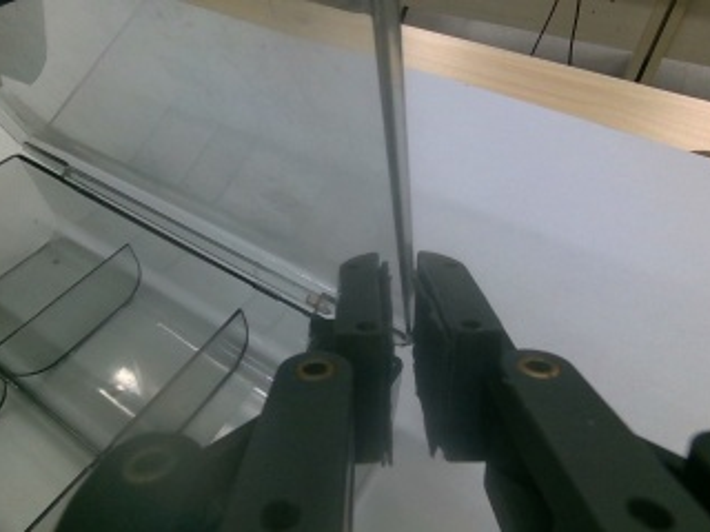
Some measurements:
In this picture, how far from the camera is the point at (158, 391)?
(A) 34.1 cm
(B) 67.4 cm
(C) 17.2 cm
C
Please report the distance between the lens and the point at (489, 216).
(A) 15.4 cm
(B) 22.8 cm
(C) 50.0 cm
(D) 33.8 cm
B
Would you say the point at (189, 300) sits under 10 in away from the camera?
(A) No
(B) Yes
B
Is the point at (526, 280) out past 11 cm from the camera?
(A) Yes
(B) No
A
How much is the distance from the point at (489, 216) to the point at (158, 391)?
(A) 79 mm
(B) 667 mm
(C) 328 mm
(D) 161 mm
D
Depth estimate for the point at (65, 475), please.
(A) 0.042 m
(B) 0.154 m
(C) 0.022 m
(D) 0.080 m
B
